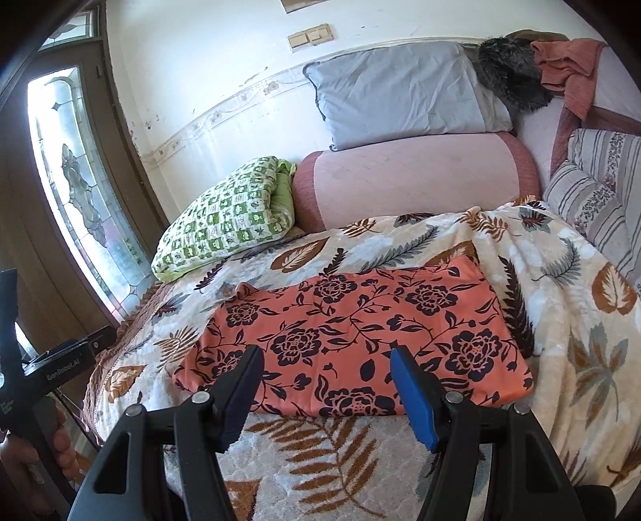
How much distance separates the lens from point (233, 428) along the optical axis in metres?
0.073

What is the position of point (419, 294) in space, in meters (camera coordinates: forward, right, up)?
(0.368, 0.148, -0.019)

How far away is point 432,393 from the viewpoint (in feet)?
0.255

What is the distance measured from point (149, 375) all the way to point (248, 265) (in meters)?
0.386

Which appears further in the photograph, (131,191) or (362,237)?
(131,191)

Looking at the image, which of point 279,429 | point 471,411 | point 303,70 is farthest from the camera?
point 303,70

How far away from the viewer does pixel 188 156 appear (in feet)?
3.265

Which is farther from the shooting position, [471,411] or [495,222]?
[495,222]

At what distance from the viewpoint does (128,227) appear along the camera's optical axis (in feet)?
3.044

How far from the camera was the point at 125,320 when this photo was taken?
60.4cm

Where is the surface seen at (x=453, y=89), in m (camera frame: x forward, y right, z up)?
(0.522, 0.410, 0.613)

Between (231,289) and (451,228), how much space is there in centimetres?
54.6

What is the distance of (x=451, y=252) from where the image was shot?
44.8 cm

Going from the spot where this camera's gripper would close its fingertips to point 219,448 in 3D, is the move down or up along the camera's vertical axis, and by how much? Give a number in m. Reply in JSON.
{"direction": "down", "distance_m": 0.017}

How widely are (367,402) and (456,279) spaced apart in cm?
25.0

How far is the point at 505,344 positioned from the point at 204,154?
129.5 cm

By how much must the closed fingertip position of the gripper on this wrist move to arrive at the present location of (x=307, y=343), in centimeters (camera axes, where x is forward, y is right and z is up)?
(21.2, -2.6, -5.0)

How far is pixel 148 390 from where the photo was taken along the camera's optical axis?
35.3 centimetres

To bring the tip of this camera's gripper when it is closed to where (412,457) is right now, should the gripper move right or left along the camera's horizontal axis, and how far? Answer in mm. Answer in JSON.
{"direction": "right", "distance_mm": 88}

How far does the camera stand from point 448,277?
380 millimetres

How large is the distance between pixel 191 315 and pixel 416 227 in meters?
0.592

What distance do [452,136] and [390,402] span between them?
0.753 meters

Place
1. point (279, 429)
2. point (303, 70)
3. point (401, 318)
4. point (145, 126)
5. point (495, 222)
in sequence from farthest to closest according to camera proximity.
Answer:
point (145, 126)
point (303, 70)
point (495, 222)
point (401, 318)
point (279, 429)

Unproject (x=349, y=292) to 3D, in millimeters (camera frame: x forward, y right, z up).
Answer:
(418, 43, -17)

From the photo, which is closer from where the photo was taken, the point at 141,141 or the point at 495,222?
the point at 495,222

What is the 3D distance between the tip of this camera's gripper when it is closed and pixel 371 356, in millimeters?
180

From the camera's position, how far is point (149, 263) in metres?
1.056
